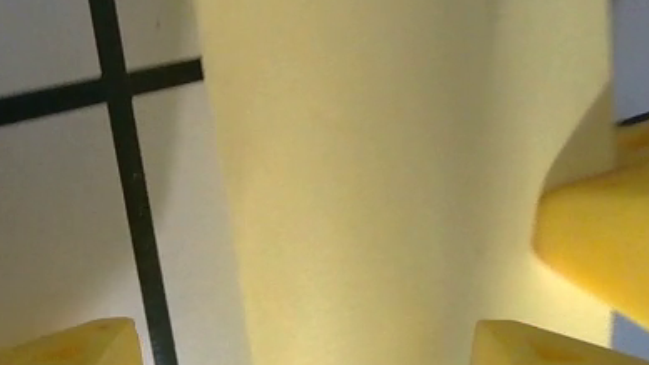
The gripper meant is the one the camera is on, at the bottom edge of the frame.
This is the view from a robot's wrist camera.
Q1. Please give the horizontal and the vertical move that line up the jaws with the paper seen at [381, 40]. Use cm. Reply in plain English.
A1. 1.3 cm right and 3.2 cm up, roughly.

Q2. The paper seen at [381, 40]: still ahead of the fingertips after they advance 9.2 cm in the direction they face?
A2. Nope.

